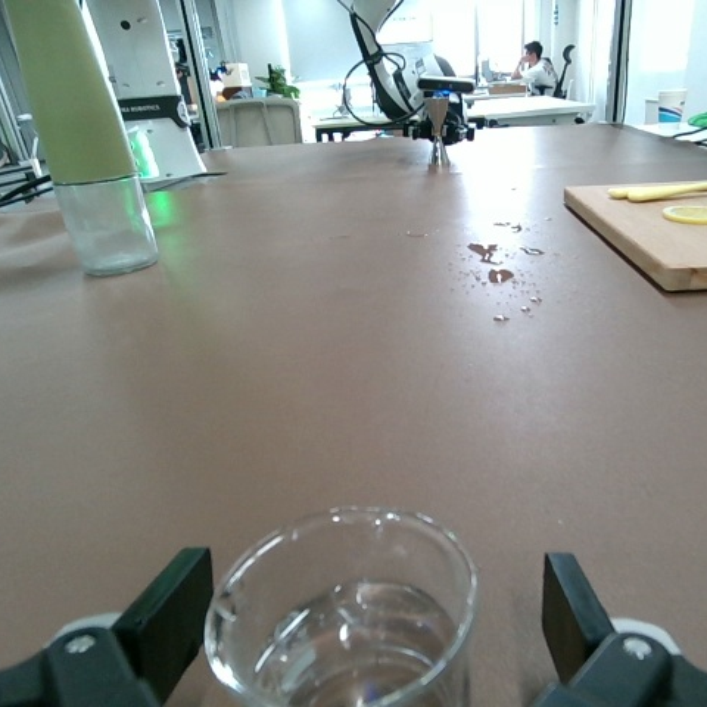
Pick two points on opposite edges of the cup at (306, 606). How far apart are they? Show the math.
Actual size ≈ 7.2 cm
Edge pixels: (211, 606), (475, 606)
Size in the image = 475 − 211 = 264 px
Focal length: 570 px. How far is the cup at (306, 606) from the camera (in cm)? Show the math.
Distance from the camera = focal length × actual size ÷ size in the image = 570 × 7.2 ÷ 264 = 15.5 cm
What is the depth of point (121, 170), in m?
0.507
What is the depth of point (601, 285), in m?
0.413
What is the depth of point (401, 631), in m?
0.158
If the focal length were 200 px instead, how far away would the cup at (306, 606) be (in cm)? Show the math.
Distance from the camera = focal length × actual size ÷ size in the image = 200 × 7.2 ÷ 264 = 5.5 cm
